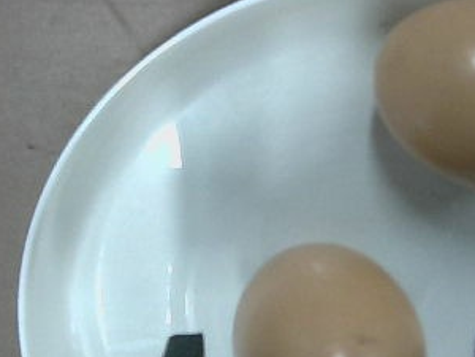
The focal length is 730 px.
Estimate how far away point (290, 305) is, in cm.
17.0
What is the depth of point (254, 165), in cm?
18.9
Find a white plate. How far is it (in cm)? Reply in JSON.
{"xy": [239, 145], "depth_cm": 18.7}
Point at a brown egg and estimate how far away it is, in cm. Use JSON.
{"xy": [328, 330], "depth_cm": 16.4}
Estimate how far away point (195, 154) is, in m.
0.188
